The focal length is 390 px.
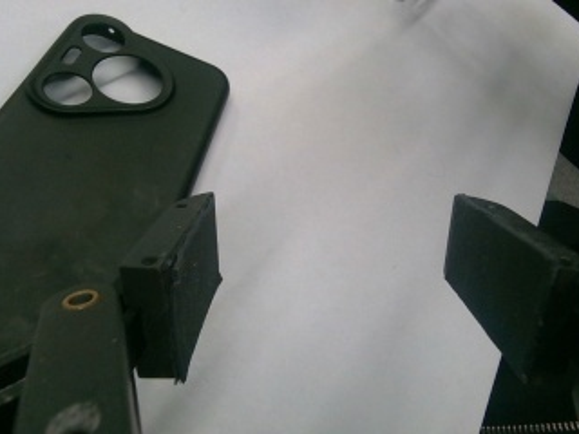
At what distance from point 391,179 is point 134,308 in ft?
0.58

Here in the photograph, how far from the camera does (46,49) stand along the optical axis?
0.18m

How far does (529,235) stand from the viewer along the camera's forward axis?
0.08 meters

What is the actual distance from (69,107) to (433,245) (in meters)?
0.18

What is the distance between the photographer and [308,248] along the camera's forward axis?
18.2 cm

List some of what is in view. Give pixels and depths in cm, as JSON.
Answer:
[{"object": "phone", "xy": [46, 172], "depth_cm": 14.3}]

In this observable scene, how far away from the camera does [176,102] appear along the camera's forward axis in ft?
0.58

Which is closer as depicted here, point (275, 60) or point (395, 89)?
point (275, 60)

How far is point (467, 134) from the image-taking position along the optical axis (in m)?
0.27

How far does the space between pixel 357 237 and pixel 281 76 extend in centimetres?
10.5

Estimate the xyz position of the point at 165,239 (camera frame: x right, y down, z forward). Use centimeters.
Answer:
(-2.6, 0.5, 8.2)

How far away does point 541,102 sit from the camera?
0.33m

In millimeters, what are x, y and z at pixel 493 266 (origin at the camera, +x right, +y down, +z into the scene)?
(44, 11, 85)

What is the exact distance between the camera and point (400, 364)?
172mm

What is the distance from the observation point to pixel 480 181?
25.0 cm

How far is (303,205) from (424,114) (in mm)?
125

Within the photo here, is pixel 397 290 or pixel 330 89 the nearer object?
pixel 397 290

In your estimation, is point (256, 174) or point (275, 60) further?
point (275, 60)
